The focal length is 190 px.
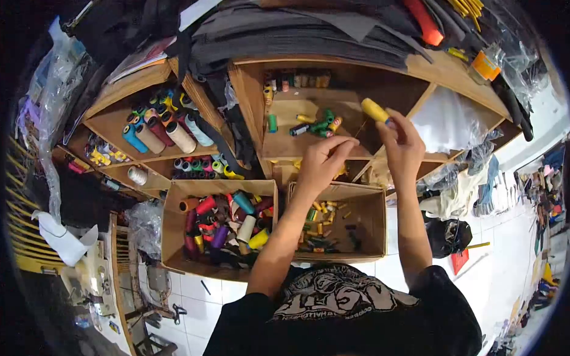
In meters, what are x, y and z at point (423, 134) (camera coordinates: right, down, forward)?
(0.346, -0.112, 0.367)

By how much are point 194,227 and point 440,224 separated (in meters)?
1.843

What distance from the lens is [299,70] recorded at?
1.724ft

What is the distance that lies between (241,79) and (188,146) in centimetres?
26.4

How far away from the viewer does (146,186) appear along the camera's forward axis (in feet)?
2.955

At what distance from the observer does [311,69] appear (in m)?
0.518

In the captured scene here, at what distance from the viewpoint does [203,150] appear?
0.507 meters

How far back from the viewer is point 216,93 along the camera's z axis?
0.313 meters

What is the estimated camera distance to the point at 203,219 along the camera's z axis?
0.780 meters

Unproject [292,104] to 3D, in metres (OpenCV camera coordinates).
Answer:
(0.023, -0.238, 0.572)

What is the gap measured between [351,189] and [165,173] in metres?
0.791

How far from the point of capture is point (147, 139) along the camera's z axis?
17.92 inches

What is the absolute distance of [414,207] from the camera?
0.266 meters

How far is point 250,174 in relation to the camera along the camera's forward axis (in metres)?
0.560

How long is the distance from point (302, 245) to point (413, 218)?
0.650m

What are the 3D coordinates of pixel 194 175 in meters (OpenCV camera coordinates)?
(-0.369, -0.013, 0.701)
